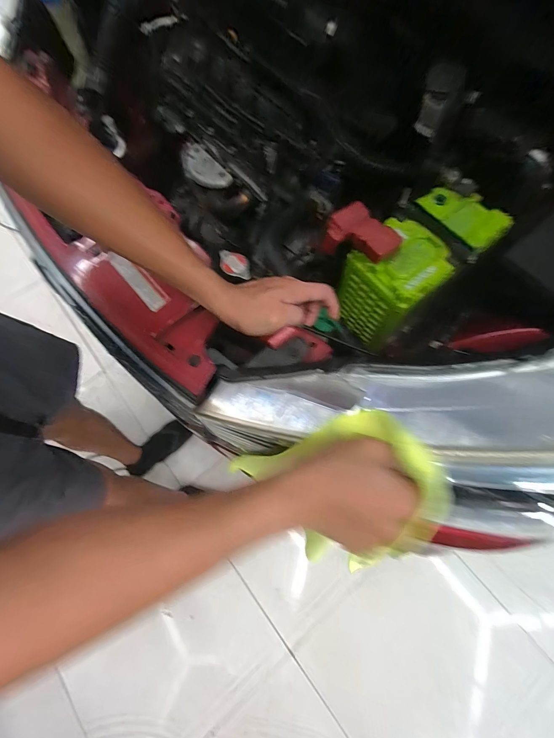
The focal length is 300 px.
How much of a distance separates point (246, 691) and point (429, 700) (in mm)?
545

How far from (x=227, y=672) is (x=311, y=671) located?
26.0 cm

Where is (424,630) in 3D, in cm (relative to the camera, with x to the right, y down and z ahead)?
(46.7, 82.8, 96.7)

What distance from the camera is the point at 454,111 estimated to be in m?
0.499

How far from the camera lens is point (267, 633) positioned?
976mm

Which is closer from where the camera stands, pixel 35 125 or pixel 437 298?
pixel 35 125

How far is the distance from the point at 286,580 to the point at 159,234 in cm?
111.1

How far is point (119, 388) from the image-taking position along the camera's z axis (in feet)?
4.049

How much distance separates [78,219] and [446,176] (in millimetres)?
523

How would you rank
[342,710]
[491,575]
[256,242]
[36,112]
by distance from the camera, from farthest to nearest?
[491,575]
[342,710]
[256,242]
[36,112]

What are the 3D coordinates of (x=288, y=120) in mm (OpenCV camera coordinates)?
(24, -508, 623)

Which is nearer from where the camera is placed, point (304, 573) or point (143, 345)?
point (143, 345)

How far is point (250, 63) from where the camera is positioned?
63.6cm

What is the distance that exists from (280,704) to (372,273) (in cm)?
125.9

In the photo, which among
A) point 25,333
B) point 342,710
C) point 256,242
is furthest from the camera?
point 342,710

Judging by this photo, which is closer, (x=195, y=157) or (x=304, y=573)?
(x=195, y=157)

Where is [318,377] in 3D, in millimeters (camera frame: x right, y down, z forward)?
(49, 10, 361)

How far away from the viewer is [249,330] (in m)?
0.361

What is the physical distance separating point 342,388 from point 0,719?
1.481 metres

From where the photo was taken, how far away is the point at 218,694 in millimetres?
941

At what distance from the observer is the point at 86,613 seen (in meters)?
0.199

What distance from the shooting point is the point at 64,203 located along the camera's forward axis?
0.817 feet

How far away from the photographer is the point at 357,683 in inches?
36.82
